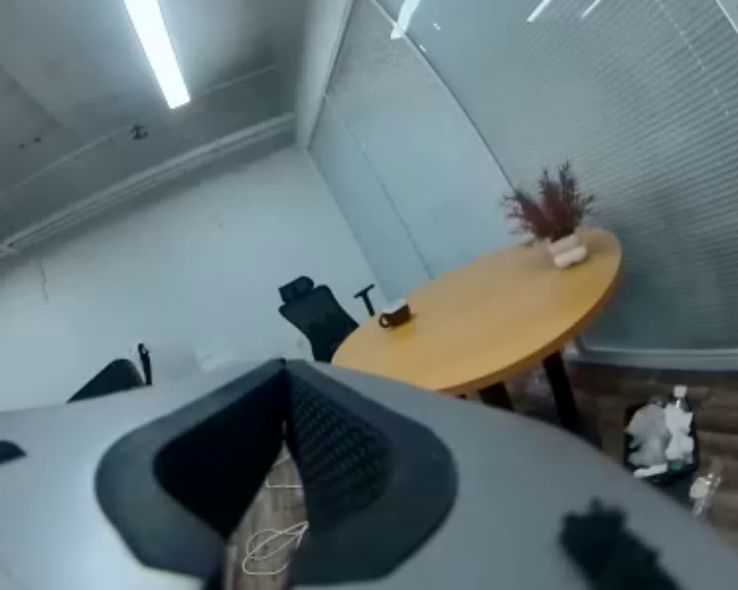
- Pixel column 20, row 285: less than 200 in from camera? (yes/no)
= yes
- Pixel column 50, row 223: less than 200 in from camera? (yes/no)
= yes
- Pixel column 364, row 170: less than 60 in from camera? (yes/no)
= no
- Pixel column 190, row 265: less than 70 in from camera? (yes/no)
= no
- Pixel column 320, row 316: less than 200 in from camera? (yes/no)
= yes
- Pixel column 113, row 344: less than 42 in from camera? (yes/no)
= no
